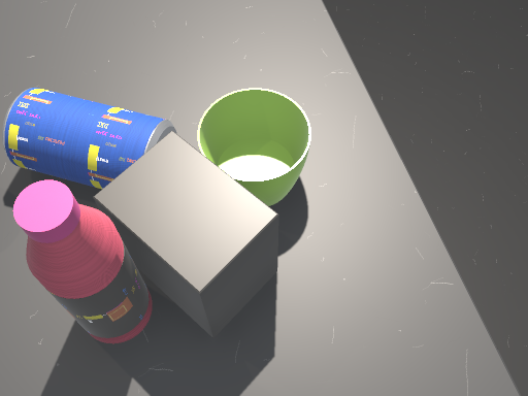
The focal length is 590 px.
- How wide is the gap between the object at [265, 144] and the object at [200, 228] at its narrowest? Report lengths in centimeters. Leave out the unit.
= 1
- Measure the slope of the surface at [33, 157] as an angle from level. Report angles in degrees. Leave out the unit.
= 70
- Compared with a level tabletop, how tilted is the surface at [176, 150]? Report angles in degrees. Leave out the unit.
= 0
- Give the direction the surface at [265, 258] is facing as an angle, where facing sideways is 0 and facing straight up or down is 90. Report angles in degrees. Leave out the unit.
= 0
